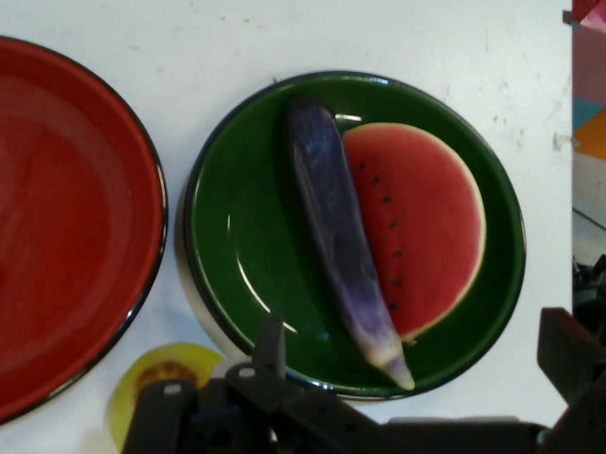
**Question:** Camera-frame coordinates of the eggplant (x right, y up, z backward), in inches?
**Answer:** (0.3, 1.9, -14.4)

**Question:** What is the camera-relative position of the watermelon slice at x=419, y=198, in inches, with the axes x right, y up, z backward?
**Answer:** (2.9, 0.7, -14.4)

